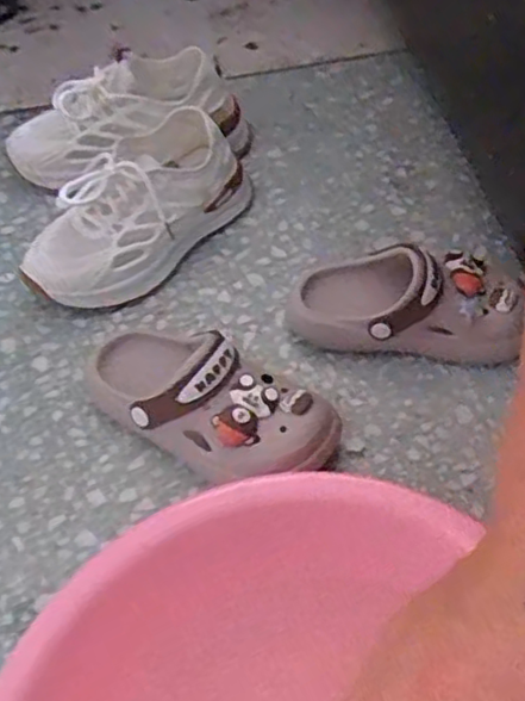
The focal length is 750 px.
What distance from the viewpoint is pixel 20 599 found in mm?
554

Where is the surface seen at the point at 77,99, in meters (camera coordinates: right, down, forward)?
(-0.169, -0.235, 0.732)

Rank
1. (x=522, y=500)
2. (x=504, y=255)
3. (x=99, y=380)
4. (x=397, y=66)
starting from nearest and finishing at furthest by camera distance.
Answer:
1. (x=522, y=500)
2. (x=99, y=380)
3. (x=504, y=255)
4. (x=397, y=66)

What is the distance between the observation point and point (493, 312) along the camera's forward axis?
593 millimetres

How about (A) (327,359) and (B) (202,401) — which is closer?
(B) (202,401)

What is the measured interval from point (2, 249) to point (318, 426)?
0.380m

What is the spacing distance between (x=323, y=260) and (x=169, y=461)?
247 millimetres

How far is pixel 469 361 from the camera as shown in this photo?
62.0cm

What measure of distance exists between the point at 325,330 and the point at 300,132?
29.2 centimetres

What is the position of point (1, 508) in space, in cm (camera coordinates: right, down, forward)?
(-19.2, 11.9, 59.6)

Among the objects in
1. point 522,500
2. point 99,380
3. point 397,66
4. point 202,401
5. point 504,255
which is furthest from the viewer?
point 397,66

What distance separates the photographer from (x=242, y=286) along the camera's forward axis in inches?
27.65

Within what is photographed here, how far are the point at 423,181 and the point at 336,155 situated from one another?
3.99 inches

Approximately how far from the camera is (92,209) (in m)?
0.672

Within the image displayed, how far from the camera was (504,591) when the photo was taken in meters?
0.195

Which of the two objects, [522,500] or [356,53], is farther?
[356,53]

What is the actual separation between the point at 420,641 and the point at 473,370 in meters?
0.442

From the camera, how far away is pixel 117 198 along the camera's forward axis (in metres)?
0.674

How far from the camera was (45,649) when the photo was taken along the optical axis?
434mm

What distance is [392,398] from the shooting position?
2.033 feet

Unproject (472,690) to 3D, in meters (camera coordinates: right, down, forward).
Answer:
(0.052, 0.084, 0.179)

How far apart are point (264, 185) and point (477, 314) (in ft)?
0.942

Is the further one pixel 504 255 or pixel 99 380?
pixel 504 255
